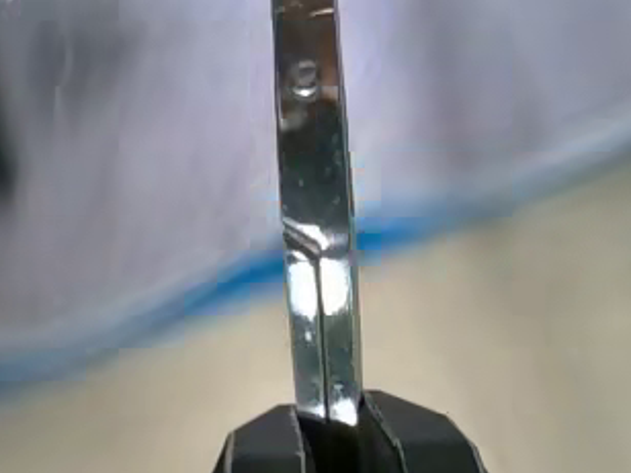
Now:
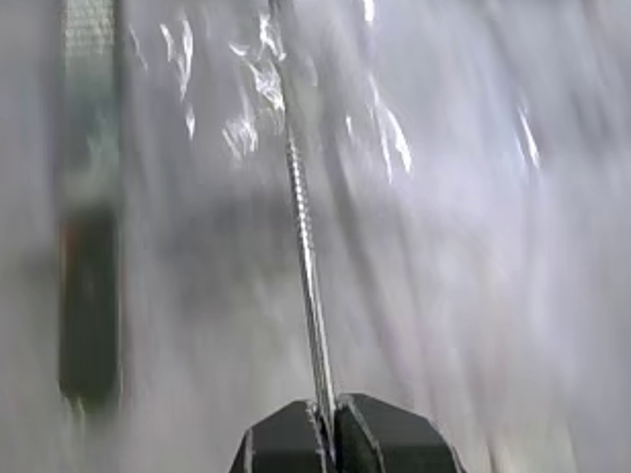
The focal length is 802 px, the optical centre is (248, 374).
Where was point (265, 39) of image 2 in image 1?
out of view
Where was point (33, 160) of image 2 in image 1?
out of view
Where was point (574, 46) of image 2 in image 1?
out of view
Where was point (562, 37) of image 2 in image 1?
out of view
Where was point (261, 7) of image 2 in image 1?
out of view
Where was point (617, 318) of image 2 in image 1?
out of view
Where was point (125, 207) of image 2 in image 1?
out of view
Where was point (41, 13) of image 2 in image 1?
out of view
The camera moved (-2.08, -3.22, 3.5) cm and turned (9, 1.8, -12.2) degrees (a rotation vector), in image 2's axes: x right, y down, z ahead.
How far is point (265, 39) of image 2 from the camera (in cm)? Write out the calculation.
In image 1: out of view, so can't triangulate
Depth ≈ 14.1 cm
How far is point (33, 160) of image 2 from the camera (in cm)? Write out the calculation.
In image 1: out of view, so can't triangulate
Depth ≈ 13.2 cm
